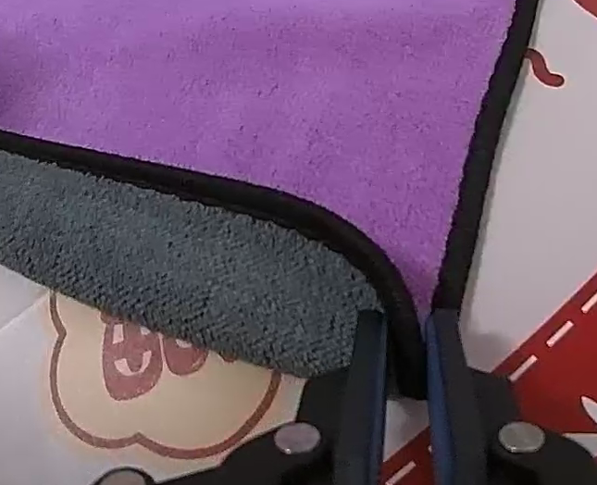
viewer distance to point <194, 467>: 138 millimeters
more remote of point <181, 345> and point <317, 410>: point <181, 345>
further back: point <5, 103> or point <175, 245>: point <5, 103>
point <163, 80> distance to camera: 186 millimeters
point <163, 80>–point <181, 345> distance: 91 millimeters
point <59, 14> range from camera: 214 millimeters
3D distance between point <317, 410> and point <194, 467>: 68 millimeters
